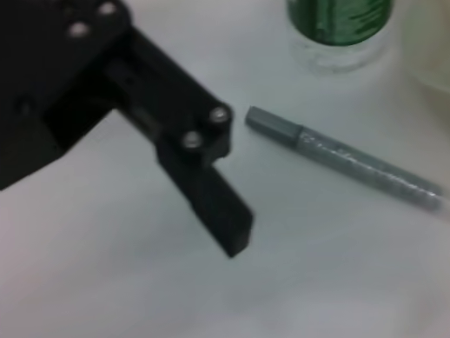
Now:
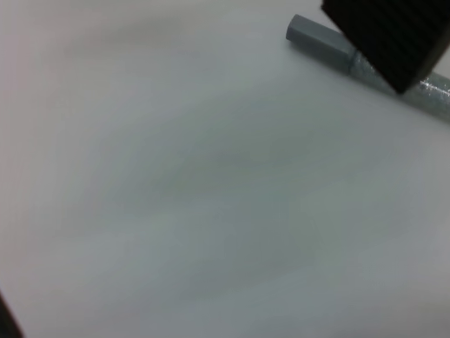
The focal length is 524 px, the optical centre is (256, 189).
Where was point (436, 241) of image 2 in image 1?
[363, 280]
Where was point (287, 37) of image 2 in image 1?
[247, 124]
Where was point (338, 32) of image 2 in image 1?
[285, 118]
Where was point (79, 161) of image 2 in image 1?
[90, 227]
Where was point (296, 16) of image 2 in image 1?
[252, 107]
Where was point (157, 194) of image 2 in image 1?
[151, 251]
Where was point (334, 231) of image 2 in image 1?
[287, 275]
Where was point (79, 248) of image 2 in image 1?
[93, 296]
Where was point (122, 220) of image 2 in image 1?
[125, 273]
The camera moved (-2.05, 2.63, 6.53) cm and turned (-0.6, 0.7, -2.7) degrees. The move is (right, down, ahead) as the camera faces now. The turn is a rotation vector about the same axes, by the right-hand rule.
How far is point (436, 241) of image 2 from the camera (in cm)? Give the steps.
Same point in image 1: (363, 280)
Lens distortion: small
With the camera's turn undone = (363, 280) rotated by (0.6, -0.7, 2.7) degrees = (352, 279)
Shift in x = 352 - 436 = -84 px
Pixels from centre = 352 - 256 = 96 px
Depth = (focal length · move right - pixels from centre · move ahead) / shift = (524 · (-2.05) - 96 · 6.53) / (-84) = (-1074.2 - 626.88) / (-84) = -1701.08 / (-84) = 20.3 cm
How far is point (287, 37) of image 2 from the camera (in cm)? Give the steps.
Same point in image 1: (247, 124)
Lens distortion: small
With the camera's turn undone = (247, 124) rotated by (0.6, -0.7, 2.7) degrees = (244, 118)
Shift in y = 118 - 37 = 81 px
Pixels from centre = 118 - 189 = -71 px
Depth = (focal length · move down - pixels from centre · move ahead) / shift = (524 · 2.63 - (-71) · 6.53) / 81 = (1378.12 - (-463.63)) / 81 = 1841.75 / 81 = 22.7 cm
